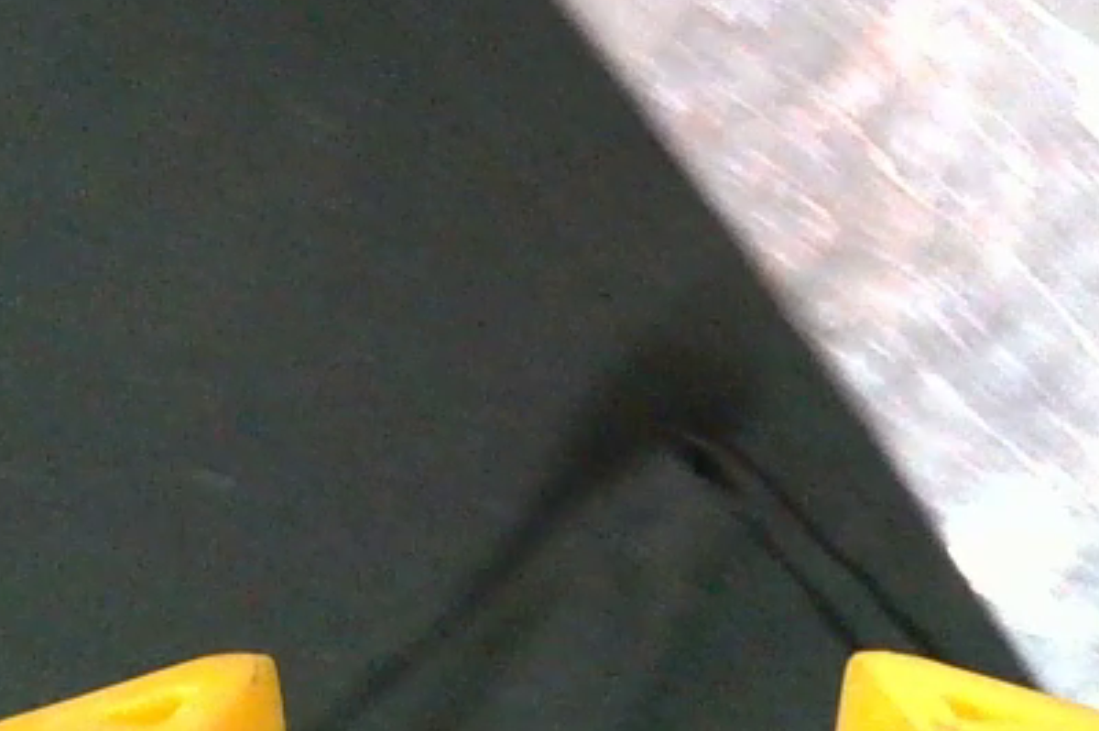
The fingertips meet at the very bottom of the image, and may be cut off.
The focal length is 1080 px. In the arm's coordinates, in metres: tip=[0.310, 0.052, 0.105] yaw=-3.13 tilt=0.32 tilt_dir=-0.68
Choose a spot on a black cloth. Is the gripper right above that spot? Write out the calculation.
Black cloth: pixel (188, 267)
Where the gripper would land: (693, 378)
Offset right in the picture: about -0.091 m
Offset up in the picture: about 0.015 m
Picture right, in the arm's axes = (cos(yaw), sin(yaw)) = (cos(-3.13), sin(-3.13)) = (-1.000, -0.012)
Picture up, in the arm's axes = (-sin(yaw), cos(yaw)) = (0.012, -1.000)
Move = offset right * picture right + offset up * picture up = -0.091 * (-1.000, -0.012) + 0.015 * (0.012, -1.000) = (0.091, -0.014) m
Goal = tip + move = (0.310, 0.052) + (0.091, -0.014) = (0.401, 0.038) m
Distance to move = sqrt(0.091^2 + (-0.014)^2) = 0.092 m
Lined up (within 0.02 m)? 0.092 >= 0.02, so no
